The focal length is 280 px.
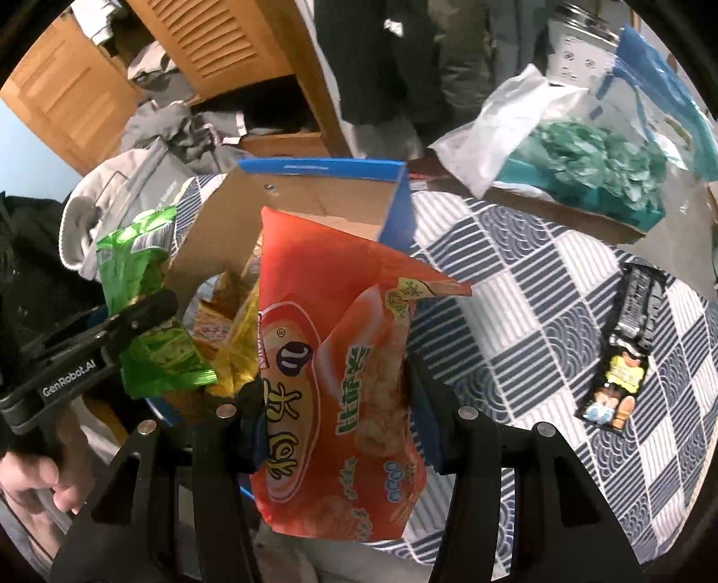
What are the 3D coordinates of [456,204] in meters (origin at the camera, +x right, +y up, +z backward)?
(0.129, 0.101, -0.299)

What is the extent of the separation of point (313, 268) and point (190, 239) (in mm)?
265

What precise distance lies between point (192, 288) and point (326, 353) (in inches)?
11.17

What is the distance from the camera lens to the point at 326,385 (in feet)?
0.294

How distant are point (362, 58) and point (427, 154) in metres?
0.389

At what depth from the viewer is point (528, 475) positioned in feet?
0.173

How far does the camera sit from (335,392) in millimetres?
91

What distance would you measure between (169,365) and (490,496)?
0.651 feet

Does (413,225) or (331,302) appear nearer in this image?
(331,302)

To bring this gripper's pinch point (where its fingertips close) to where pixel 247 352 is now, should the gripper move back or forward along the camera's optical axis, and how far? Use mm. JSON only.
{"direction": "forward", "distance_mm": 87}

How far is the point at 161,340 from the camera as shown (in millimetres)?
155

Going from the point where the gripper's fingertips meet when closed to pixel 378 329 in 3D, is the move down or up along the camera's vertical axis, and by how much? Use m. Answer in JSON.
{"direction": "up", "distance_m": 0.022}

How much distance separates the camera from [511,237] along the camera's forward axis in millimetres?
271

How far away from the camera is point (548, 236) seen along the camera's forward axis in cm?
25.2

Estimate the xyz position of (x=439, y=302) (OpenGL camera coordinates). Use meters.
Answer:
(0.093, -0.012, -0.269)

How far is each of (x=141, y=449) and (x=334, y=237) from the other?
9.8 cm

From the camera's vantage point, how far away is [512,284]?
0.260 meters

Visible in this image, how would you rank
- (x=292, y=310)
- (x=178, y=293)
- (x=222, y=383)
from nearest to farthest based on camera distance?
(x=292, y=310) → (x=222, y=383) → (x=178, y=293)

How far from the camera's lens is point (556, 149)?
265 mm

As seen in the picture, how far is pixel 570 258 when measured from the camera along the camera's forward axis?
242 millimetres

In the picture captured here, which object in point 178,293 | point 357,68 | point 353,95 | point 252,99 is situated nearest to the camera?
point 178,293

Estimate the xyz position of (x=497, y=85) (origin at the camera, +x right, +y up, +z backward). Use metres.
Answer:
(0.239, 0.327, -0.302)

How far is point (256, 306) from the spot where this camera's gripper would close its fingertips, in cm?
14.2

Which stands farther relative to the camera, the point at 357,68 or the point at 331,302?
the point at 357,68

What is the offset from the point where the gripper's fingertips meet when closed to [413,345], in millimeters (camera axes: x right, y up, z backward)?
(63, -18, -134)

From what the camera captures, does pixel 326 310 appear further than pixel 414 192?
No

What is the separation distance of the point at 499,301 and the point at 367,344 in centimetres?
22.0
